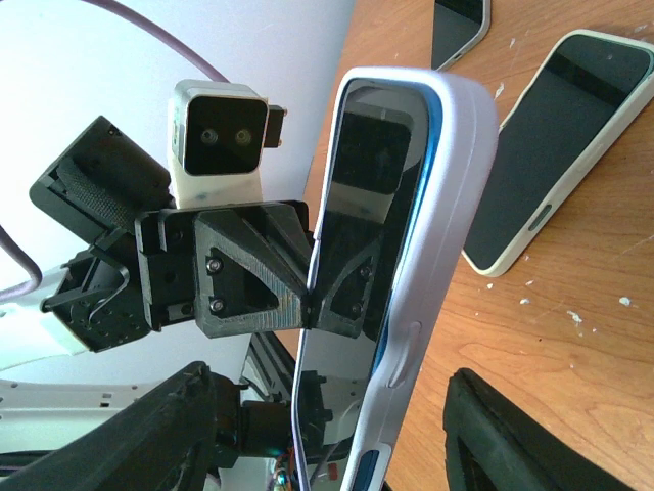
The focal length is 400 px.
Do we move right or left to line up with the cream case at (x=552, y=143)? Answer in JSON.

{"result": "right"}

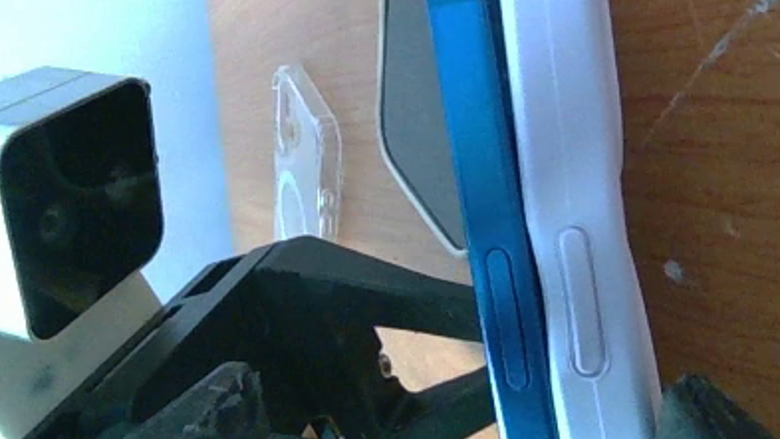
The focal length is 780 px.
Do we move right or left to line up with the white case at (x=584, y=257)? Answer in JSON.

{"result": "right"}

